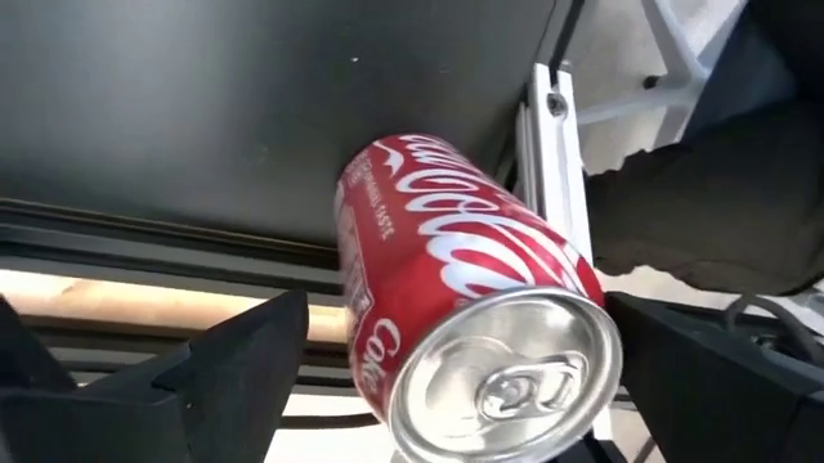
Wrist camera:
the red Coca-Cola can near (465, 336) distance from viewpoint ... 3.2 inches
